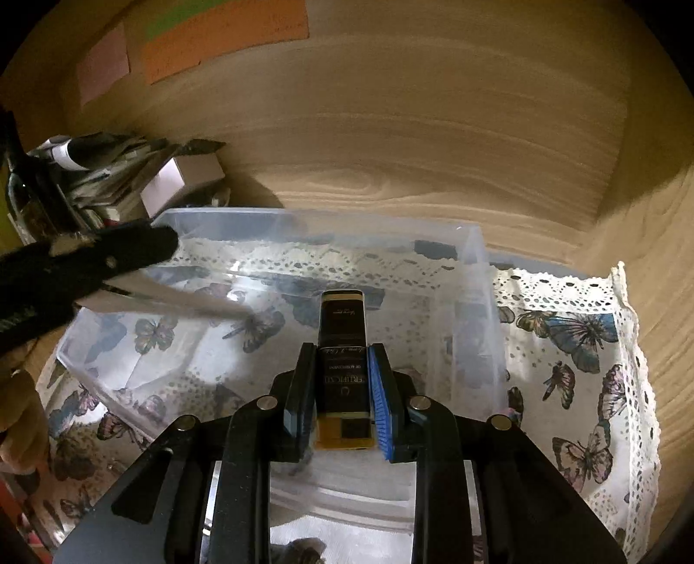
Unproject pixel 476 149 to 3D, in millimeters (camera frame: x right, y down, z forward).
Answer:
(123, -125, 196)

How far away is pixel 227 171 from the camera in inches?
10.55

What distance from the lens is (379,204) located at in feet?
0.87

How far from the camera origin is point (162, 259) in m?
0.11

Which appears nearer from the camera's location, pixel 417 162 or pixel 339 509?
pixel 339 509

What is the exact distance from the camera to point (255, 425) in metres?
0.07

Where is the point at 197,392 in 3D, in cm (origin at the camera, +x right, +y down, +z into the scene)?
(-10.1, 7.3, 16.1)

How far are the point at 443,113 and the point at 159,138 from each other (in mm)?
323

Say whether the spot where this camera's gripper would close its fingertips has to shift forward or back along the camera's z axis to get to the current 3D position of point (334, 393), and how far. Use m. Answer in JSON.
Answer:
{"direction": "back", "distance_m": 0.028}

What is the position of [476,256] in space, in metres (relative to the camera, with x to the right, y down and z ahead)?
(0.076, -0.018, 0.136)

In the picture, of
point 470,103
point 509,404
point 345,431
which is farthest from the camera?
point 470,103

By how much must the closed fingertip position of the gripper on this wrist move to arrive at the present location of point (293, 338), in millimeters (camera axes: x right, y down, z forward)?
(-35, -1, 61)

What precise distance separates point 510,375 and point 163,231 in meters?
0.23

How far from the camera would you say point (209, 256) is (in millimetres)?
235

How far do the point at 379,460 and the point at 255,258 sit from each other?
19.2cm

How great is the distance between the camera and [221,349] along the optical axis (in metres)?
0.18

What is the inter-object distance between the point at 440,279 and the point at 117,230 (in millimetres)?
219

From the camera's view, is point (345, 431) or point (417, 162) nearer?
point (345, 431)

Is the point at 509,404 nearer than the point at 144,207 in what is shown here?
Yes

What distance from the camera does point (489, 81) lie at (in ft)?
0.48

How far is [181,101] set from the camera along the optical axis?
0.20 m

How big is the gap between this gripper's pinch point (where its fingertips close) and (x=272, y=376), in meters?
0.07

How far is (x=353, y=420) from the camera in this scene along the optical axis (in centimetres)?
9.4

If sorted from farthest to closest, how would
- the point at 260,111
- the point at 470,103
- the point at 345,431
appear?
the point at 260,111 → the point at 470,103 → the point at 345,431

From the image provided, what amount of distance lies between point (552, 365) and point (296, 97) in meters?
0.31

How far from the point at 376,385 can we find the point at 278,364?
10.4cm

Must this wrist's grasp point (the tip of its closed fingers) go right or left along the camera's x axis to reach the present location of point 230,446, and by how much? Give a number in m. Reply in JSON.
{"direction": "left", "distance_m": 0.029}
